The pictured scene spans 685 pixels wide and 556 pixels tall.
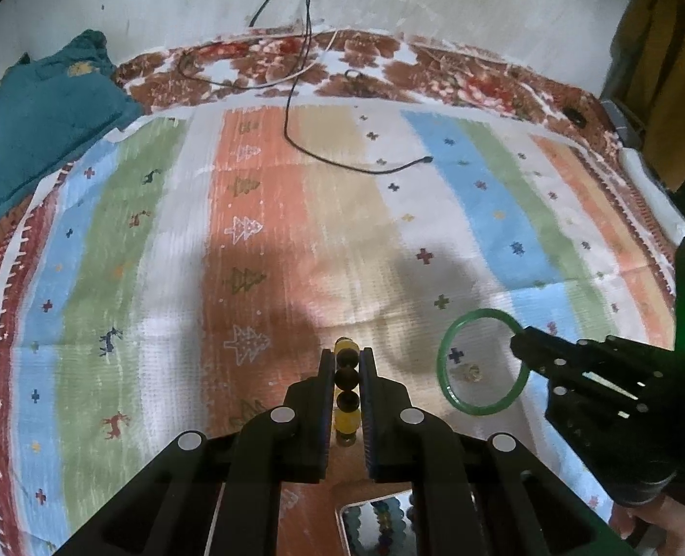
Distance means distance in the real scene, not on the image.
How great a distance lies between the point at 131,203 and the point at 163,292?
163 millimetres

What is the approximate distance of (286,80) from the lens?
508 mm

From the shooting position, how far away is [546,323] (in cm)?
29.0

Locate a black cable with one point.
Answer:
(341, 165)

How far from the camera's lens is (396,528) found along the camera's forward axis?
17.4 cm

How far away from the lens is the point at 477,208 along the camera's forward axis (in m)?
0.374

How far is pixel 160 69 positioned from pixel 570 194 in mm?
966

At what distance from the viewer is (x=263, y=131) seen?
40.8cm

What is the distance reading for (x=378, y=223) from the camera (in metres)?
0.337

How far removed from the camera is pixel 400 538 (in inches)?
6.66

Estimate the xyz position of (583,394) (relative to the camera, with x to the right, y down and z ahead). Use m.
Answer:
(0.124, 0.059, 0.107)

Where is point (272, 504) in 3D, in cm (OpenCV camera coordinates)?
(-1.4, 4.4, 4.5)

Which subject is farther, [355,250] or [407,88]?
[407,88]

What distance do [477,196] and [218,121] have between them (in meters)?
0.424

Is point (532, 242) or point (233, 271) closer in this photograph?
point (233, 271)

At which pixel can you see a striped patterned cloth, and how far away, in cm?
(263,238), 30.9 cm

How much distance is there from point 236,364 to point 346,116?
420 mm

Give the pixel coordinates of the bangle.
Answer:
[457,393]

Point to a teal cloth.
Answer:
(53,111)

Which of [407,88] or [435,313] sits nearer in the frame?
[435,313]

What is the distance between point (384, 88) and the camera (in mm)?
542
